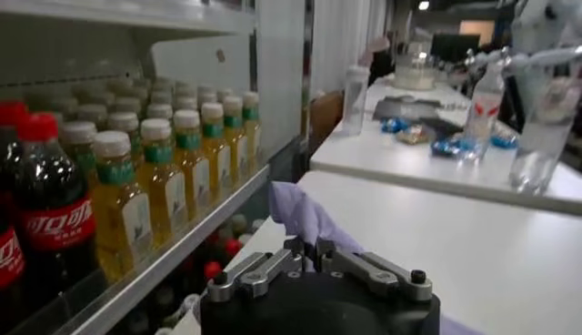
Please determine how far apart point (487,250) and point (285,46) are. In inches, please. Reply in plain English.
Approximately 89.5 inches.

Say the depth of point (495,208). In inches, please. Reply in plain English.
About 20.0 inches from the camera.

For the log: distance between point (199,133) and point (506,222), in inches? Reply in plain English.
Close to 20.6 inches.

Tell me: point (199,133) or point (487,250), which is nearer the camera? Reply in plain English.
It looks like point (487,250) is nearer.

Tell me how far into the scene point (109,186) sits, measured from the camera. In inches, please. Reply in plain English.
Estimated at 14.7 inches.

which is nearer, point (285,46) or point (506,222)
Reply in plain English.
It's point (506,222).

